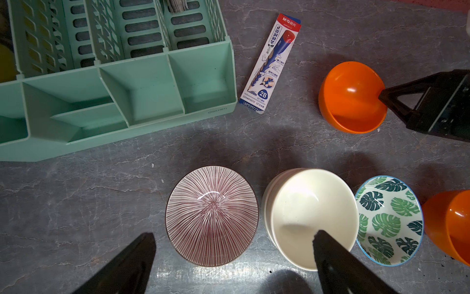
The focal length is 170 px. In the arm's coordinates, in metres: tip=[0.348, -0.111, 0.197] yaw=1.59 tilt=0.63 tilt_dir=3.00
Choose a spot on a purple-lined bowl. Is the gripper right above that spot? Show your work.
Purple-lined bowl: at (212, 216)
Spot straight below the gripper: (221, 198)
Error right in the image ~ -0.013 m
Error up in the image ~ -0.025 m
Image right, in the arm's axes = (cos(yaw), sin(yaw)) = (cos(1.59), sin(1.59)) = (-0.019, 1.000)
Image up, in the arm's axes = (-sin(yaw), cos(yaw)) = (-1.000, -0.019)
Move = error right * image right + error up * image up = -0.013 * (-0.019, 1.000) + (-0.025) * (-1.000, -0.019) = (0.025, -0.013) m
New position = tip + move = (0.348, -0.111) + (0.025, -0.013) = (0.373, -0.124) m
Distance to move = sqrt(0.025**2 + (-0.013)**2) = 0.028 m
Lined up (within 0.02 m)? 0.028 >= 0.02, so no
